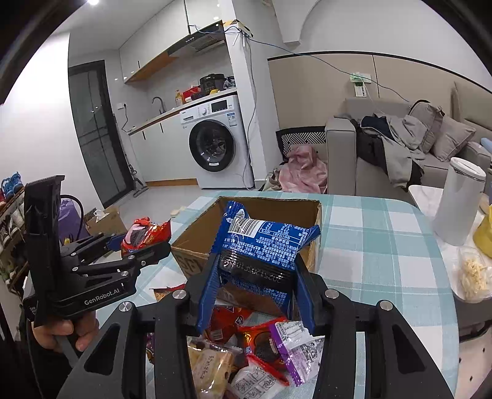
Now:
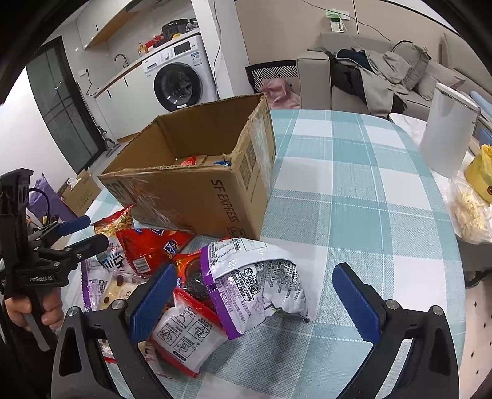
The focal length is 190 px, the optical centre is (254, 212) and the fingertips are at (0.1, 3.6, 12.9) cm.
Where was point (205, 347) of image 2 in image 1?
[269, 394]
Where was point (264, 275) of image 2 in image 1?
[320, 346]
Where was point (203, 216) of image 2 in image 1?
[266, 299]
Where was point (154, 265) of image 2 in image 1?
[225, 335]
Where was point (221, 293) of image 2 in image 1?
[292, 358]
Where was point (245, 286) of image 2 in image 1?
[309, 353]
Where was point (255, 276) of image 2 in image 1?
[315, 347]
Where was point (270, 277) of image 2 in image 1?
[321, 347]
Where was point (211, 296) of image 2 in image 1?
[283, 360]
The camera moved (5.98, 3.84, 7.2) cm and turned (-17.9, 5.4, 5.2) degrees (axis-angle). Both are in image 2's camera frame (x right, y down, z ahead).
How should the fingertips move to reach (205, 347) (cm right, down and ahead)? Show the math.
Match in image 1: (269, 394)
Lens distortion: too large to triangulate
Depth by eye ≈ 12.9 cm
Right of the camera ≈ -4.2 cm
Down from the camera ≈ 11.8 cm
Offset = (right, down, depth) - fingertips = (-4.2, 11.8, 12.9) - (0.1, 3.6, 12.9) = (-4.3, 8.2, 0.0) cm
Between the fingers? no
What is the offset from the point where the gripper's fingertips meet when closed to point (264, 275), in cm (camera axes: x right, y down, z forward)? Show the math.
Match in image 1: (320, 346)
Lens distortion: too large to triangulate
Depth by eye ≈ 13.5 cm
Right of the camera ≈ 0.7 cm
Down from the camera ≈ 4.7 cm
Offset = (right, down, depth) - fingertips = (0.7, 4.7, 13.5) - (0.1, 3.6, 12.9) = (0.6, 1.1, 0.6) cm
Between the fingers? maybe
